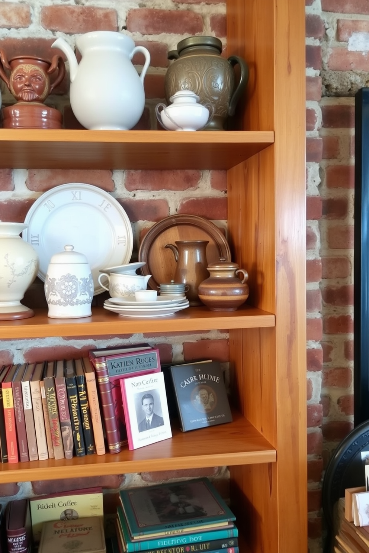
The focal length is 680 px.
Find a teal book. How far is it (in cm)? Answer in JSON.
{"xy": [175, 508], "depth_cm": 160.9}
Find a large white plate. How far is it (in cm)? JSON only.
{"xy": [79, 228], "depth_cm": 167.6}
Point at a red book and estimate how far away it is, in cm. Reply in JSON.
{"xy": [111, 384], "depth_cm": 153.1}
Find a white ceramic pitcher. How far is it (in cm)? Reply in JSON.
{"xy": [105, 80], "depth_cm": 147.4}
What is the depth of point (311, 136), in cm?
171.2
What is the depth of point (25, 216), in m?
1.677
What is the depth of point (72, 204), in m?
1.672
